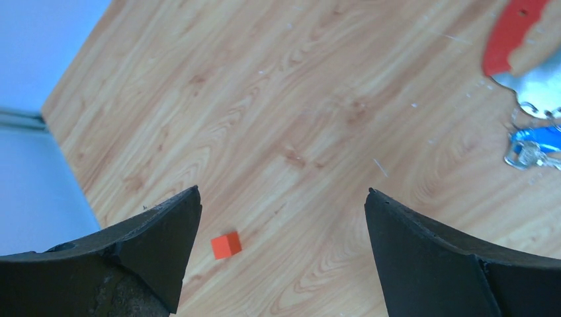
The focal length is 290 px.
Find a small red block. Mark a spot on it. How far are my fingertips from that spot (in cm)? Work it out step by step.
Where the fingertips would meet: at (282, 194), depth ≈ 14.9 cm
Small red block: at (227, 246), depth ≈ 34.1 cm
Forward = object depth - fingertip depth = 34.1 - 14.9 = 19.2 cm
Right of the fingertips ≈ -6.8 cm
Down from the fingertips ≈ 8.4 cm
Straight-line distance = sqrt(forward^2 + right^2 + down^2) = sqrt(19.2^2 + (-6.8)^2 + 8.4^2) = 22.0 cm
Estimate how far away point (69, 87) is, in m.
0.51
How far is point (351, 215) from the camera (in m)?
0.31
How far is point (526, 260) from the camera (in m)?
0.07
